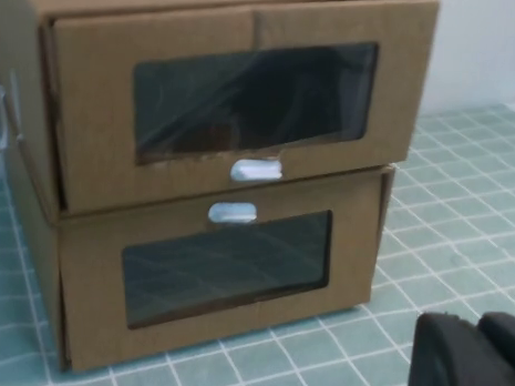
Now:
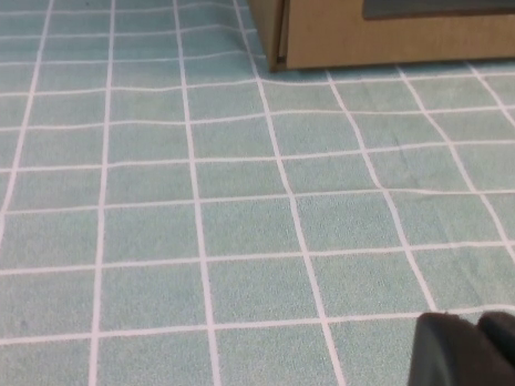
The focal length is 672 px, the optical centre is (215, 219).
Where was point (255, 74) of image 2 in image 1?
[48, 379]
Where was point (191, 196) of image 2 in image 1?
out of view
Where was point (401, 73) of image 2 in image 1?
[167, 357]
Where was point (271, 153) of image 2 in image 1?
out of view
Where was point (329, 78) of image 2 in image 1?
[110, 371]
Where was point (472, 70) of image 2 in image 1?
[221, 345]
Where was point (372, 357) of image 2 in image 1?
out of view
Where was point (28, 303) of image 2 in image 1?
out of view
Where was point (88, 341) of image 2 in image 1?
out of view
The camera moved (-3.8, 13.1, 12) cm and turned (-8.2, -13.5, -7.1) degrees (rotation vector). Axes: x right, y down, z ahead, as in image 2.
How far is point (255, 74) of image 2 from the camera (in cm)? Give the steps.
Same point in image 1: (48, 379)
Lens distortion: small
With the camera's turn undone = (48, 379) rotated by (8.2, 13.5, 7.1) degrees = (200, 265)
Disparity in y = 265 - 74 = 191 px
Pixels from centre = 265 - 219 = 46 px
Depth = (focal length × move down - pixels from centre × move ahead) / disparity = (672 × 13.1 - 46 × 12) / 191 = (8803.2 - 552) / 191 = 8251.2 / 191 = 43.2 cm
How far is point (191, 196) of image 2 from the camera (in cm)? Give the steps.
Same point in image 1: out of view, so can't triangulate
Depth ≈ 34.7 cm
